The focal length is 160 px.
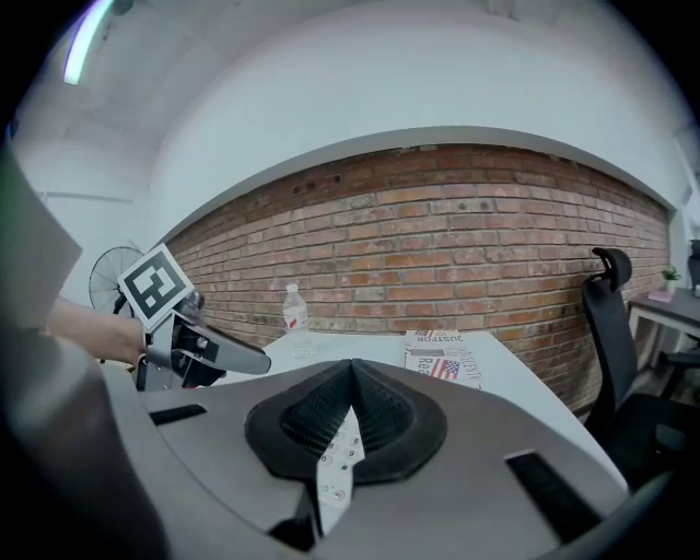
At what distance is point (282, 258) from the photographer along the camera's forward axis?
2.339ft

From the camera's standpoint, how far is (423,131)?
0.39 meters

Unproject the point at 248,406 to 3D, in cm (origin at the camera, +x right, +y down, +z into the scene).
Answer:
(-4.1, 5.1, 5.0)

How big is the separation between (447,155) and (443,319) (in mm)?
609

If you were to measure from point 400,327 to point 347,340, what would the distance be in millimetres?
206

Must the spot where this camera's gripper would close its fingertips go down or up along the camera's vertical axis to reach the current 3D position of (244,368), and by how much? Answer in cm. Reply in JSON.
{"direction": "down", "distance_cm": 4.9}

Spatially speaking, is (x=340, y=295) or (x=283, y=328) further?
(x=283, y=328)

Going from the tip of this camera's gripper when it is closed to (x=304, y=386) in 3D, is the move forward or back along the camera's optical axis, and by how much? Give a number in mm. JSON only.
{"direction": "back", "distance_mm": 35}

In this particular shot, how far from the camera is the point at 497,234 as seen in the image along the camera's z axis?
46.0cm

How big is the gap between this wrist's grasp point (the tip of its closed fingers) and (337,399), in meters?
0.03

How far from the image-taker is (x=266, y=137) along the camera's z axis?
517mm

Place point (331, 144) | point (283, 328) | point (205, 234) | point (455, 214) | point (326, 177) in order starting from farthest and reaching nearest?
point (205, 234), point (283, 328), point (326, 177), point (455, 214), point (331, 144)

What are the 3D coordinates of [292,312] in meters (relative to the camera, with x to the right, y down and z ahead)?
(-0.168, 0.097, 0.454)

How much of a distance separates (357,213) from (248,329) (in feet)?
2.75

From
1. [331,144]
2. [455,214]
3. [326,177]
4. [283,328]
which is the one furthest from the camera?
[283,328]

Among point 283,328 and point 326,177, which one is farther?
point 283,328

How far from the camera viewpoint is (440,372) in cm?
29.8

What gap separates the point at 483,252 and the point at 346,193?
553 mm

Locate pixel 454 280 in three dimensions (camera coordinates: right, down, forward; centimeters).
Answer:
(35.9, 0.7, 52.0)

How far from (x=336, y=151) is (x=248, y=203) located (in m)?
0.56

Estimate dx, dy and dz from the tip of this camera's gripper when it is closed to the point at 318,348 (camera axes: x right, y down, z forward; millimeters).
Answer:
(-105, 191, 440)

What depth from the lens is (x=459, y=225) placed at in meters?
0.50

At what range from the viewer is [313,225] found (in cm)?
65.5

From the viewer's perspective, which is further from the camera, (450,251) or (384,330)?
(384,330)

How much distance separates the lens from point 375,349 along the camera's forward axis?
20.04 inches

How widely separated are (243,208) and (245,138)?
0.36 metres

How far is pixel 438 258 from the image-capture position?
53.1cm
